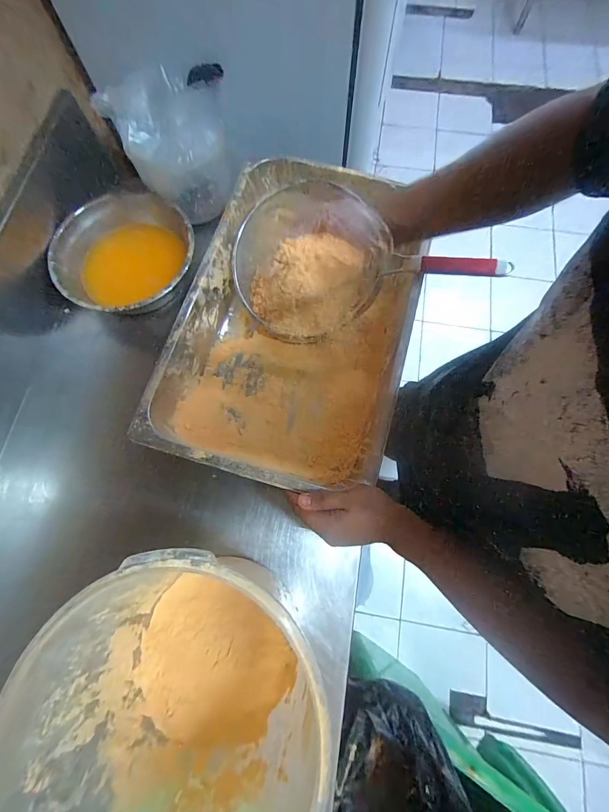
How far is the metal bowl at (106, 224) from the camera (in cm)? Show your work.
Opposite edges: (46, 252), (194, 251)
True size ≈ 25.9 cm
Apparent size = √((194 − 46)² + (252 − 251)²) = 148 px
Focal length ≈ 340 px
Depth = focal length × true size ÷ apparent size = 340 × 25.9 ÷ 148 = 59.5 cm
